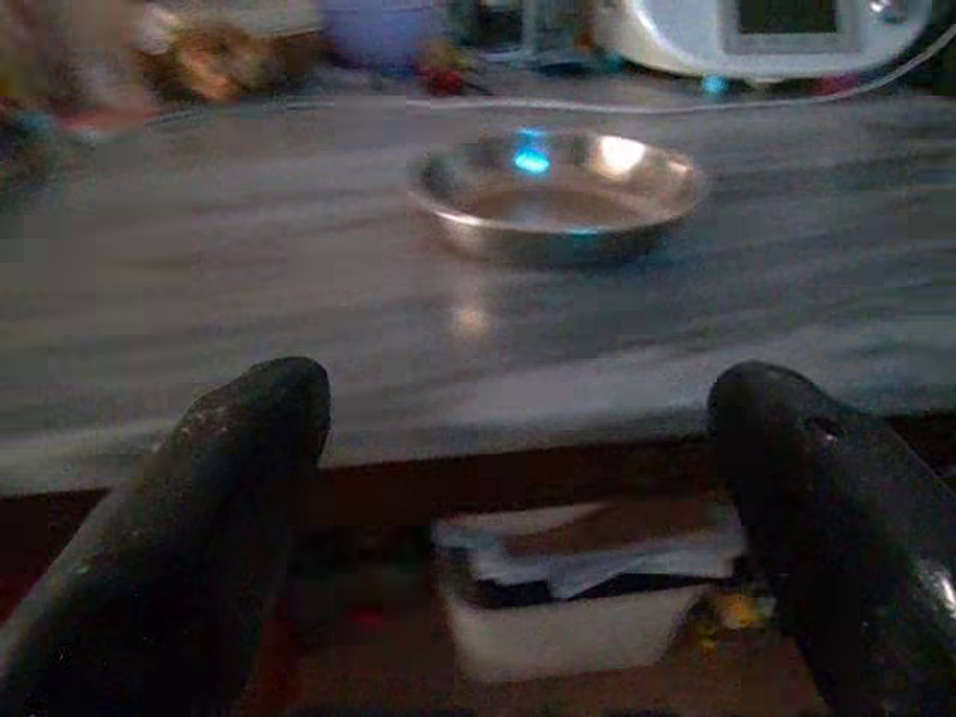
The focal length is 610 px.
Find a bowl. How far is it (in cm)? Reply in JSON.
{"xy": [554, 187], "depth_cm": 32.1}
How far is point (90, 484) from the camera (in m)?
0.171
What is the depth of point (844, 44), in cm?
54.7
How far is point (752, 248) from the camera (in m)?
0.287
